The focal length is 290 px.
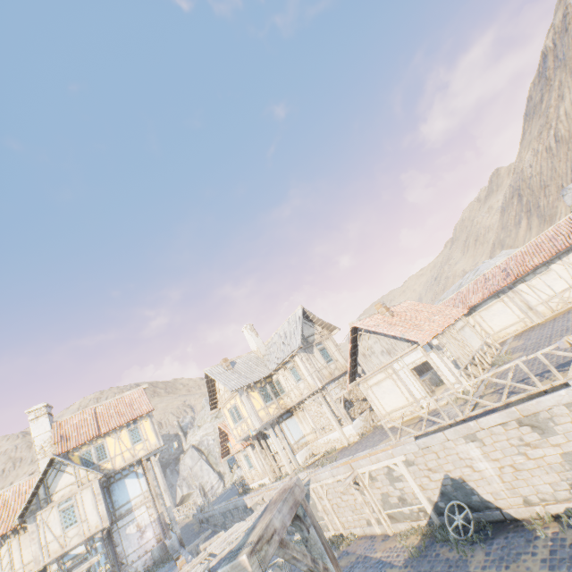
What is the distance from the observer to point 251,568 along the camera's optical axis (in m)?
2.02

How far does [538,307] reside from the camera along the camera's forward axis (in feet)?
60.8

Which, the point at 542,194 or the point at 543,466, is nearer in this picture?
the point at 543,466

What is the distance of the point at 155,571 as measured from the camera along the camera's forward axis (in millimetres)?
18672

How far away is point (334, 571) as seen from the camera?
2963 mm

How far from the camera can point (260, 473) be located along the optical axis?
2478 cm

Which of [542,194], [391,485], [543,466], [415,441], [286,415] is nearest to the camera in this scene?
[543,466]

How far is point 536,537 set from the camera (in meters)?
8.89

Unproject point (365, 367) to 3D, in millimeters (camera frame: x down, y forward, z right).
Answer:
(5022, 17562, 4857)

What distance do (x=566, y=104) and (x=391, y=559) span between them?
72663mm

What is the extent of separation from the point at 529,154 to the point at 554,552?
79315mm

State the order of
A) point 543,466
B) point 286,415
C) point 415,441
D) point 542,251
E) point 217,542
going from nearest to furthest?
point 543,466
point 415,441
point 217,542
point 542,251
point 286,415

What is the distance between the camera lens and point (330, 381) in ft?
68.3

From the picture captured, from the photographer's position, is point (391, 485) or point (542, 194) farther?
point (542, 194)

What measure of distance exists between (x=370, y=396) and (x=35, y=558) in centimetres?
2336

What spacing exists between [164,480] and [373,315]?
176 feet

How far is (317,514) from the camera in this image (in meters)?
17.3

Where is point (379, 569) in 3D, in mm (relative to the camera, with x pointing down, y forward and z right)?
(11705, 11797, 3852)

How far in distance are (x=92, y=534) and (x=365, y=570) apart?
60.6ft

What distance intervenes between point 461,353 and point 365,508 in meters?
9.36

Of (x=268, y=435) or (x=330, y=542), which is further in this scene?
(x=268, y=435)

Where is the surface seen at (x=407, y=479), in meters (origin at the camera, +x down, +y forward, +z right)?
(8.57, 12.66, 5.36)

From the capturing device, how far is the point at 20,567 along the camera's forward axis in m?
18.3
